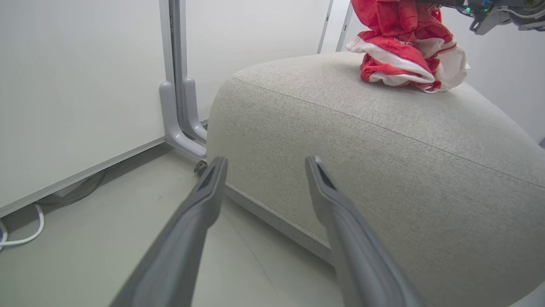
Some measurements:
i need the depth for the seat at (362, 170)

10.7 inches

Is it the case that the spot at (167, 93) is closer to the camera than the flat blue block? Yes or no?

Flat blue block not found

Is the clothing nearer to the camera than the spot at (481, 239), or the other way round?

The spot at (481, 239)

